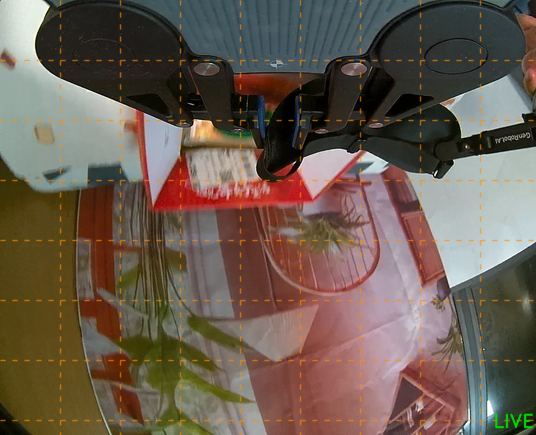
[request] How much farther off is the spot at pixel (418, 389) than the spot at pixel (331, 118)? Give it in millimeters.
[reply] 519 mm
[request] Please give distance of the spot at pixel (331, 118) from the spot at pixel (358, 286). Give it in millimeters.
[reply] 728 mm
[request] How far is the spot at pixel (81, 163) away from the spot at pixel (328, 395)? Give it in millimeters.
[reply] 815 mm
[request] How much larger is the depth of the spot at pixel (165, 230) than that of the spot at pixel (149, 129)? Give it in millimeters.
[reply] 363 mm
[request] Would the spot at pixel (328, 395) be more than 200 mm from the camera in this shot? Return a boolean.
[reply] True
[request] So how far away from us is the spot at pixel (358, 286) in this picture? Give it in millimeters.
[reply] 715 mm
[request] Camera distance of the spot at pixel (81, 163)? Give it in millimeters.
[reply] 384 mm
